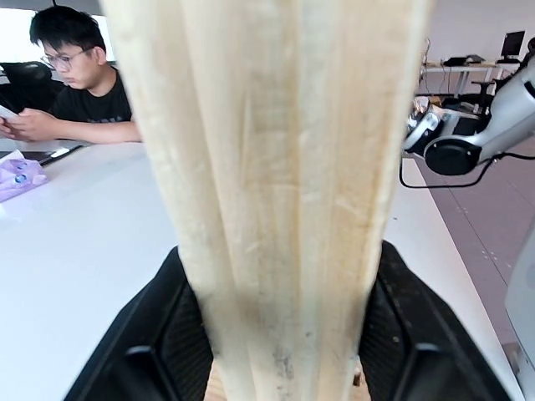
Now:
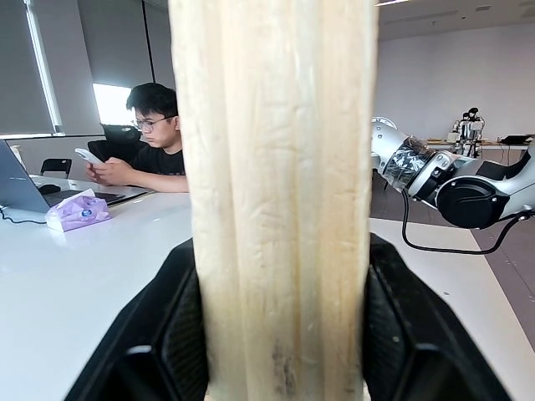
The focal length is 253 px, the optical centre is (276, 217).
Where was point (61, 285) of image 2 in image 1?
[21, 261]
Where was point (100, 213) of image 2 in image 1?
[36, 177]
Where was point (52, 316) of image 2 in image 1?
[24, 293]
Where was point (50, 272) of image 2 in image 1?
[2, 250]
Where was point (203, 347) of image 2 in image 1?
on the gripper
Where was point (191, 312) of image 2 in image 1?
on the gripper
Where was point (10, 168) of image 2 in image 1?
out of view
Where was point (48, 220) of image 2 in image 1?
out of view
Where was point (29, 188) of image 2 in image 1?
out of view
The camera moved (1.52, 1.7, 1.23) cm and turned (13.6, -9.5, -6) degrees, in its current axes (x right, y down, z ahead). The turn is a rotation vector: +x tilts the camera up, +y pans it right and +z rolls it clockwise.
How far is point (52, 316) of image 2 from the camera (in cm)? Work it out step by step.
In image 1: (24, 293)
Lens distortion: small
Without the rotation = (24, 293) rotated by (-13.6, 9.5, 6) degrees = (71, 324)
Parallax in x = 71 - 52 = 19 px
Pixels from centre = 71 - 276 = -205 px
Depth = (focal length × move right - pixels from centre × move ahead) / parallax = (253 × 1.52 - (-205) × 1.23) / 19 = (384.56 - (-252.15)) / 19 = 636.71 / 19 = 33.5 cm
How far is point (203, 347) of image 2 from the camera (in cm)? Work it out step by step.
In image 1: it moves with the camera, so can't triangulate
Depth ≈ 6.6 cm
